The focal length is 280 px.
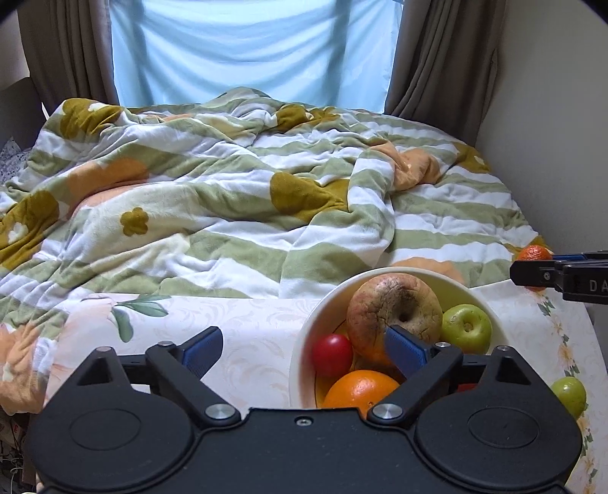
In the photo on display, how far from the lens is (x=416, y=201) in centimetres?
68.2

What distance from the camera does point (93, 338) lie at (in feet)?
0.68

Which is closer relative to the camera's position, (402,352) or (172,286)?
(402,352)

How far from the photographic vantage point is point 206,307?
25.3cm

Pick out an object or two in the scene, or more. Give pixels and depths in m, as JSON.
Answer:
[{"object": "big brownish fruit", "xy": [391, 315], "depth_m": 0.179}]

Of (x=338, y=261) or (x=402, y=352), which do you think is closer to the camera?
(x=402, y=352)

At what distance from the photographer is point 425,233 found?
60.4cm

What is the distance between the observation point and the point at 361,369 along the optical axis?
0.19 meters

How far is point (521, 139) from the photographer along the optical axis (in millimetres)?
770

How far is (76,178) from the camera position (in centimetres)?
53.1

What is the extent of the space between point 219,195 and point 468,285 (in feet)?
1.71

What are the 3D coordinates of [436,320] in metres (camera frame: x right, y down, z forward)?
(0.092, 0.038, 0.180)

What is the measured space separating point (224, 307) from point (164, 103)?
1.32m

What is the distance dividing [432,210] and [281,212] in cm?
38.7

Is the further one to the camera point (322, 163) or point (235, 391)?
point (322, 163)

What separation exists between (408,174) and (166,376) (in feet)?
2.50

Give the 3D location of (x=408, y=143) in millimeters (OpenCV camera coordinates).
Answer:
(359, -418, 863)

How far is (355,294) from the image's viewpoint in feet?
0.65
